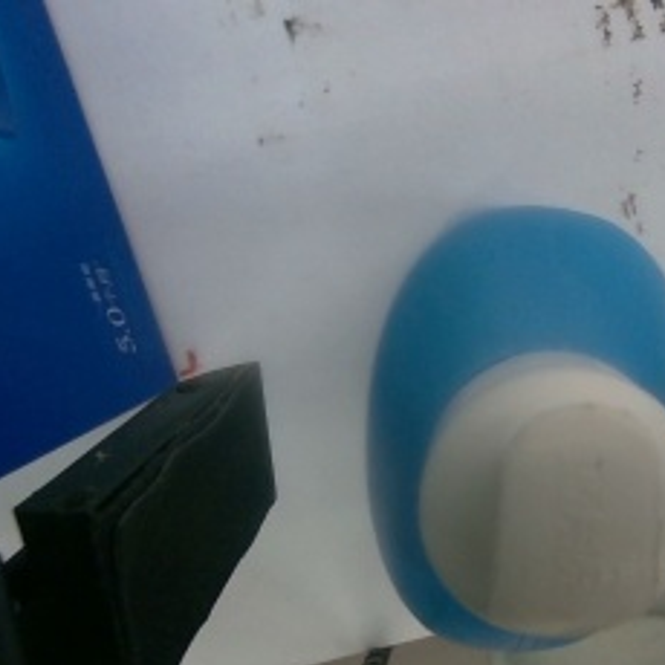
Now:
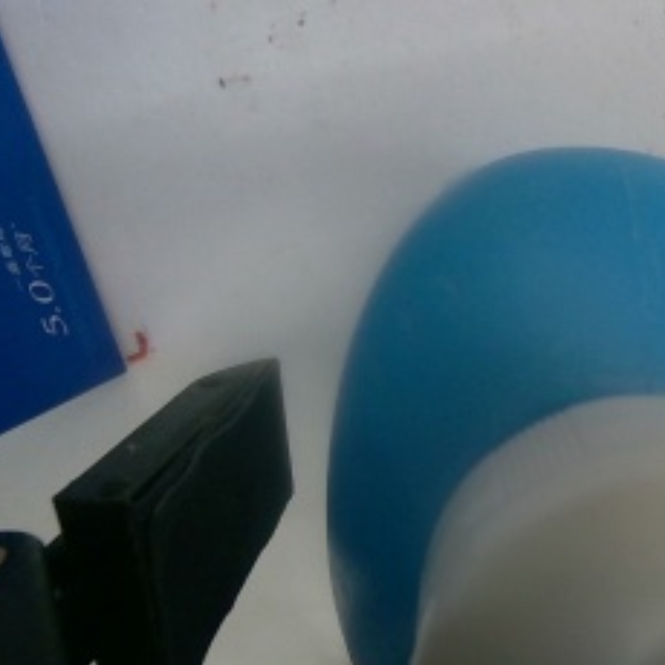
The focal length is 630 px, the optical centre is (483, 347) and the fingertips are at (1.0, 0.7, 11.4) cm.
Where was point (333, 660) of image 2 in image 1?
[352, 644]
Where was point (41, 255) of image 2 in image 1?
[116, 286]
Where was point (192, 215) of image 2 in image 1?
[236, 251]
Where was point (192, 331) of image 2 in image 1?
[234, 348]
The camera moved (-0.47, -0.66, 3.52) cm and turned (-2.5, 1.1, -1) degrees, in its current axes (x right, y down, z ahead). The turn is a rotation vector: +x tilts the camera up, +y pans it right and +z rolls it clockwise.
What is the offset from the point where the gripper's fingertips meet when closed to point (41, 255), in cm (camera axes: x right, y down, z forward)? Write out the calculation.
Same point in image 1: (116, 286)
Lens distortion: small
Without the rotation = (116, 286) rotated by (2.5, -1.1, 1) degrees = (99, 251)
Disparity in x = 99 - 41 = 58 px
Pixels from centre = 99 - 483 = -384 px
Depth = (focal length × move right - pixels from centre × move ahead) / disparity = (630 × (-0.47) - (-384) × 3.52) / 58 = (-296.1 - (-1351.68)) / 58 = 1055.58 / 58 = 18.2 cm
Right of the camera = (x - centre x) × depth / focal length = (41 - 483) × 18.2 / 630 = -12.8 cm
Down from the camera = (y - centre y) × depth / focal length = (255 - 347) × 18.2 / 630 = -2.7 cm
Offset = (right, down, depth) - fingertips = (-12.8, -2.7, 18.2) - (1.0, 0.7, 11.4) = (-13.8, -3.4, 6.8) cm
Between the fingers? no
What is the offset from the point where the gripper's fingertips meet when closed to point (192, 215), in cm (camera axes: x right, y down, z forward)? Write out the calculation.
Same point in image 1: (236, 251)
Lens distortion: small
Without the rotation = (236, 251) rotated by (2.5, -1.1, 1) degrees = (222, 217)
Disparity in x = 222 - 192 = 30 px
Pixels from centre = 222 - 483 = -261 px
Depth = (focal length × move right - pixels from centre × move ahead) / disparity = (630 × (-0.47) - (-261) × 3.52) / 30 = (-296.1 - (-918.72)) / 30 = 622.62 / 30 = 20.8 cm
Right of the camera = (x - centre x) × depth / focal length = (192 - 483) × 20.8 / 630 = -9.6 cm
Down from the camera = (y - centre y) × depth / focal length = (215 - 347) × 20.8 / 630 = -4.4 cm
Offset = (right, down, depth) - fingertips = (-9.6, -4.4, 20.8) - (1.0, 0.7, 11.4) = (-10.6, -5.1, 9.4) cm
Between the fingers? no
